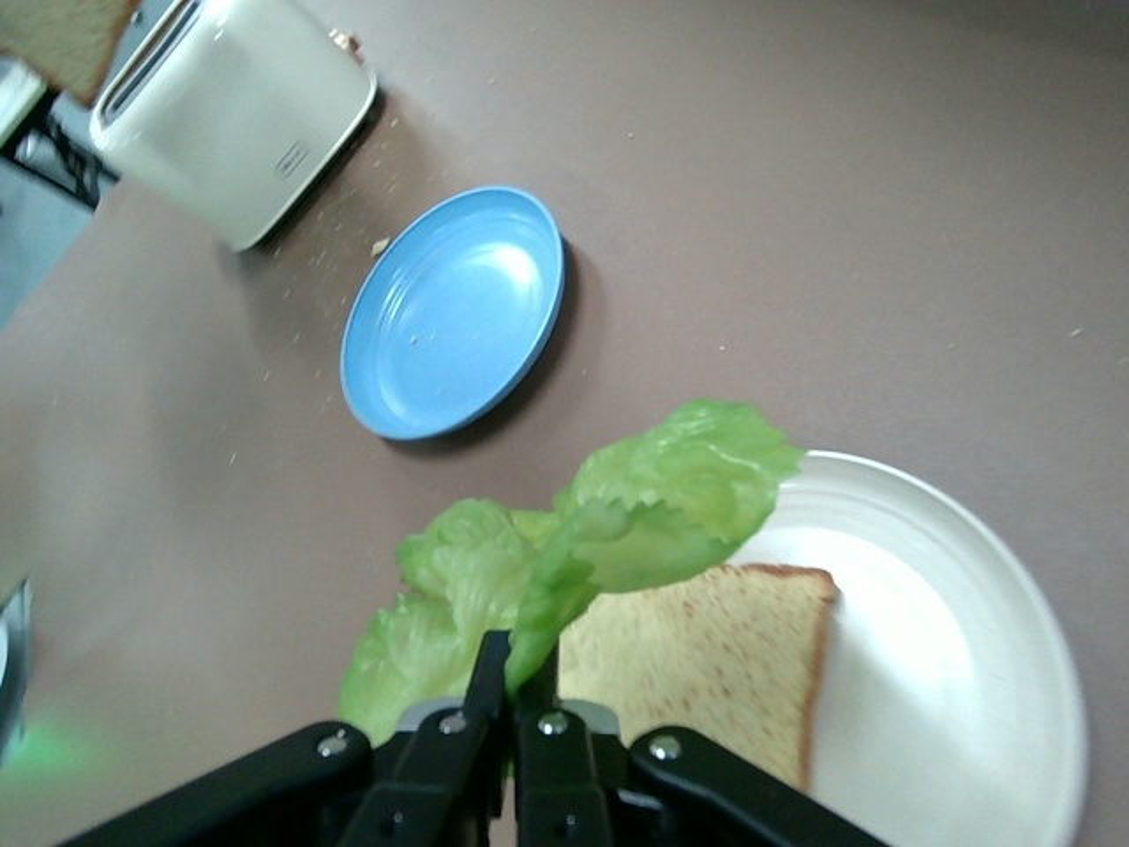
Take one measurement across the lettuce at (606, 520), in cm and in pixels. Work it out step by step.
Physical size ≈ 13.6 cm
Edges: (343, 686), (764, 421)
Apparent size = sqrt((764 - 343)^2 + (686 - 421)^2) = 497 px
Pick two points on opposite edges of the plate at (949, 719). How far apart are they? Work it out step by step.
Physical size ≈ 9.1 cm
Edges: (822, 689), (1050, 610)
Apparent size = sqrt((1050 - 822)^2 + (689 - 610)^2) = 241 px
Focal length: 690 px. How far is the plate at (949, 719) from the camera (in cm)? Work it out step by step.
Depth = focal length * physical size / apparent size = 690 * 9.1 / 241 = 26.1 cm
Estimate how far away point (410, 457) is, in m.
0.481
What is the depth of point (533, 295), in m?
0.463
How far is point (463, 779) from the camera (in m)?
0.102
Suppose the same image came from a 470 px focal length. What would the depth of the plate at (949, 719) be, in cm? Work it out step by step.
Depth = focal length * physical size / apparent size = 470 * 9.1 / 241 = 17.7 cm
